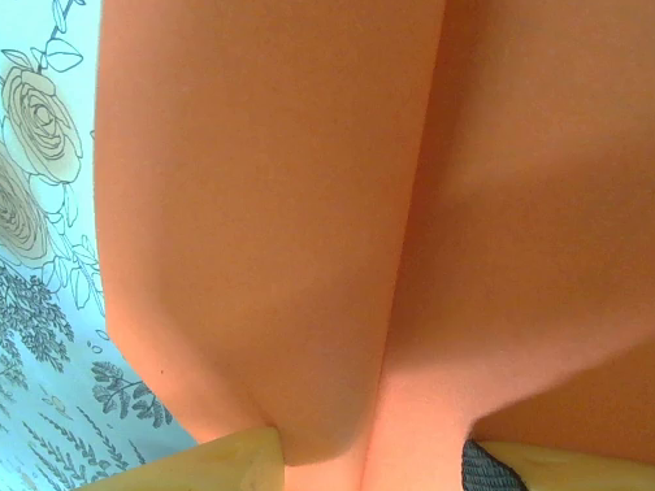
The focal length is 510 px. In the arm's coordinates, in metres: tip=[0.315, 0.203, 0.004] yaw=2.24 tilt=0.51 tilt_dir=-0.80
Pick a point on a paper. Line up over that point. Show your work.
Paper: pixel (459, 138)
Where the gripper would land: (399, 435)
Gap right in the image ≈ 0.010 m
Gap up in the image ≈ 0.057 m
Image right, in the arm's axes = (cos(yaw), sin(yaw)) = (cos(2.24), sin(2.24)) = (-0.620, 0.784)
Image up, in the arm's axes = (-sin(yaw), cos(yaw)) = (-0.784, -0.620)
Move = gap right × image right + gap up × image up = 0.010 × (-0.620, 0.784) + 0.057 × (-0.784, -0.620) = (-0.051, -0.028) m
Goal = tip + move = (0.315, 0.203) + (-0.051, -0.028) = (0.264, 0.175) m
Distance to move = √((-0.051)² + (-0.028)²) = 0.058 m
Lined up to begin with (within 0.02 m)? 0.058 ≥ 0.02, so no
